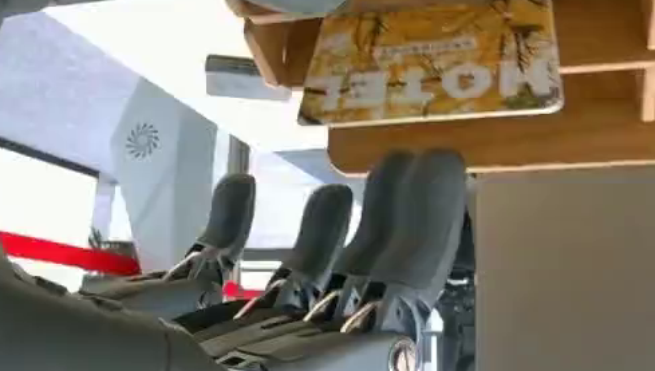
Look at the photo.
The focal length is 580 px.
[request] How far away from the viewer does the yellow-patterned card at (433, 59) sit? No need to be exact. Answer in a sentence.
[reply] The camera depth at the yellow-patterned card at (433, 59) is 119 mm.
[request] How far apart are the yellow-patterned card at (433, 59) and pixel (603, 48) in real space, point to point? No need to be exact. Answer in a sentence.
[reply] The real-world distance between the yellow-patterned card at (433, 59) and pixel (603, 48) is approximately 51 mm.
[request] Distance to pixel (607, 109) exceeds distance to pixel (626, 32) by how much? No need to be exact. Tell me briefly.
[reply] The range offset of pixel (607, 109) beyond pixel (626, 32) is 25 mm.
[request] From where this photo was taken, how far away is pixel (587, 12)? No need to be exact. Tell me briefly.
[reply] The picture puts pixel (587, 12) at a depth of 144 mm.
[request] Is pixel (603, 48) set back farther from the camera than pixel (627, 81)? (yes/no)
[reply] no
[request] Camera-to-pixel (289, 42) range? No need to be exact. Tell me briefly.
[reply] The camera is separated from pixel (289, 42) by 165 mm.
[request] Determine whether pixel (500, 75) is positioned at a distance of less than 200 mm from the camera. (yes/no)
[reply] yes
